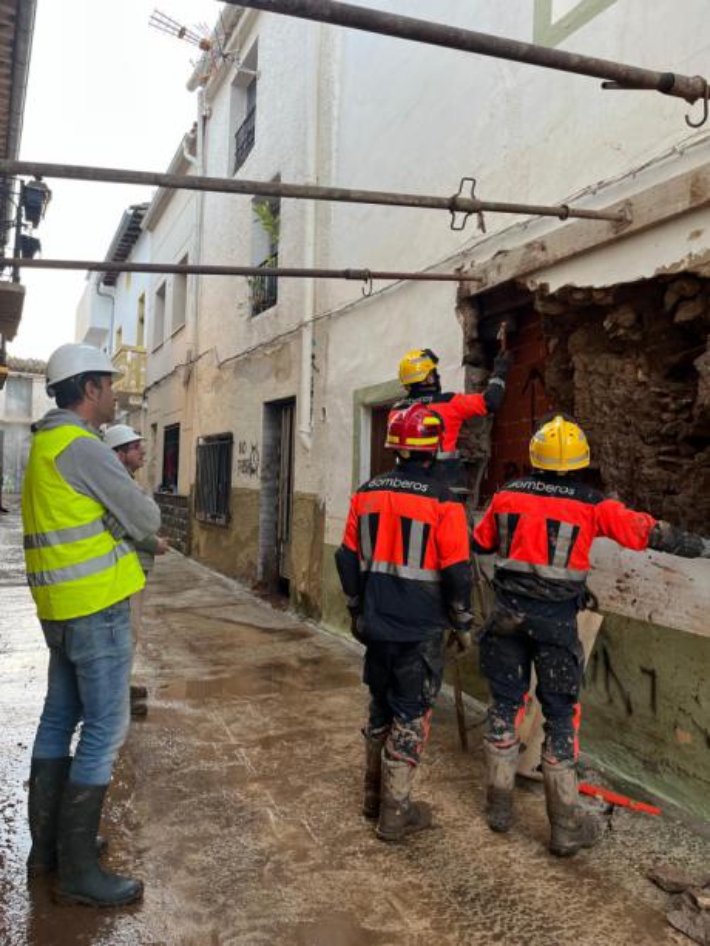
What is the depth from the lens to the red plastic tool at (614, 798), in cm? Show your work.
Edge pixels: (578, 786), (659, 815)
Physical size parallel to the image plane: about 38.6 cm
Size in pixels = sqrt((659 - 578)^2 + (815 - 786)^2) = 86 px
Focal length: about 720 px
Distance from the camera = focal length * physical size / size in pixels = 720 * 38.6 / 86 = 323.2 cm
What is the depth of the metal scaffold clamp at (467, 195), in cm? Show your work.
Edge pixels: (461, 177), (464, 230)
Physical size parallel to the image plane: about 24.4 cm
Size in pixels = sqrt((464 - 461)^2 + (230 - 177)^2) = 53 px
Distance from the camera = focal length * physical size / size in pixels = 720 * 24.4 / 53 = 331.5 cm
